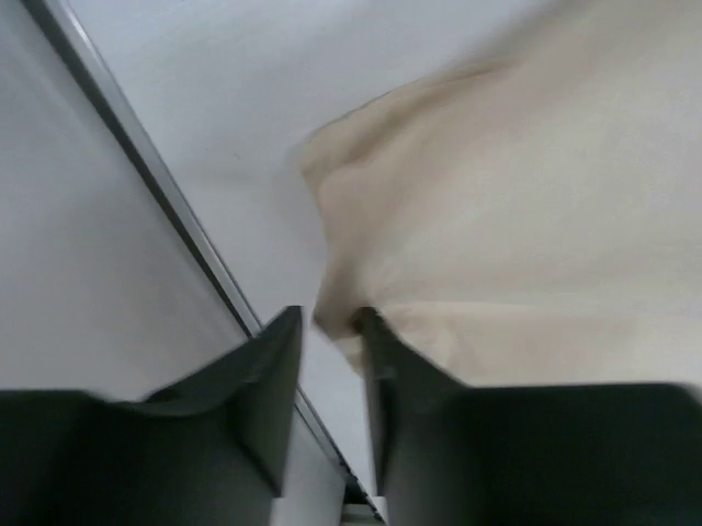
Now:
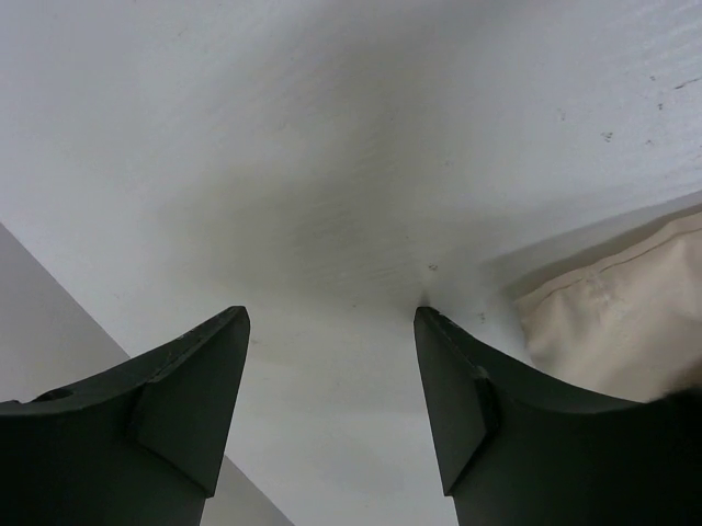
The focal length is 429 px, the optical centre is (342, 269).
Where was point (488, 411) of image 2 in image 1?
on the gripper
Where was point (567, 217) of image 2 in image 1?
out of view
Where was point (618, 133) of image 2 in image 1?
out of view
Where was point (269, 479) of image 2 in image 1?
[329, 383]
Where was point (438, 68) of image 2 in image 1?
out of view
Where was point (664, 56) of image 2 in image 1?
out of view
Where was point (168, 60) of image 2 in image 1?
out of view
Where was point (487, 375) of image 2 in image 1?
on the gripper
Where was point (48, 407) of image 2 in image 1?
on the gripper
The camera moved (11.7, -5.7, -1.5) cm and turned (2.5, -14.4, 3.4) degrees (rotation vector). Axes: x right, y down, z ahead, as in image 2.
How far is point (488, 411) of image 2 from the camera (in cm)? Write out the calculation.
In image 1: it moves with the camera, so can't triangulate
Depth by eye ≈ 7.4 cm
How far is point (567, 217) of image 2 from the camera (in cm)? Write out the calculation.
In image 1: out of view, so can't triangulate
Depth by eye ≈ 11.2 cm
